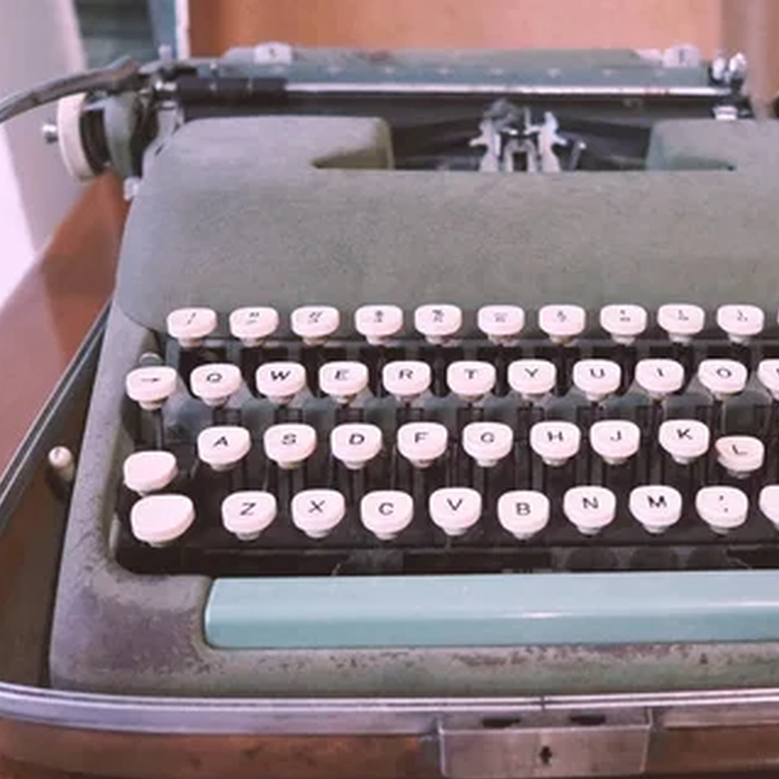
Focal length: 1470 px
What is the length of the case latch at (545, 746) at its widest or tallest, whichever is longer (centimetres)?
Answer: ~5.5 cm
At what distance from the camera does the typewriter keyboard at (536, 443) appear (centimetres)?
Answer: ~41.5 cm
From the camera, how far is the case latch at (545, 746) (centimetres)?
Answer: ~38.5 cm
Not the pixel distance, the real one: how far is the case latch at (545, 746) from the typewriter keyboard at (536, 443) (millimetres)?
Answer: ~84 mm
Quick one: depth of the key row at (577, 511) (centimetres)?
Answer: ~40.3 cm
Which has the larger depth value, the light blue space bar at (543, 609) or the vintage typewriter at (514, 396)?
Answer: the vintage typewriter
